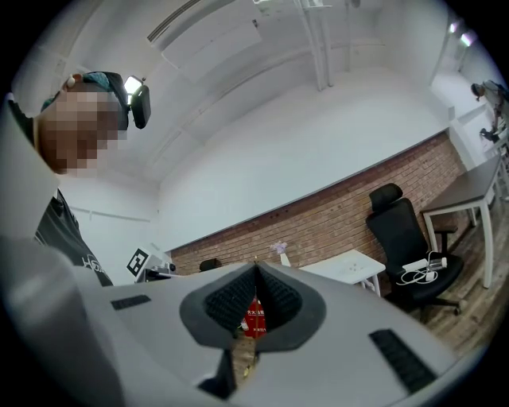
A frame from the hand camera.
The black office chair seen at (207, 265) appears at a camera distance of 1.540m.
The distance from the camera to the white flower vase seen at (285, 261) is 1.130m.
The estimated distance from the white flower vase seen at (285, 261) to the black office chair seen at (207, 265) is 1.099m.
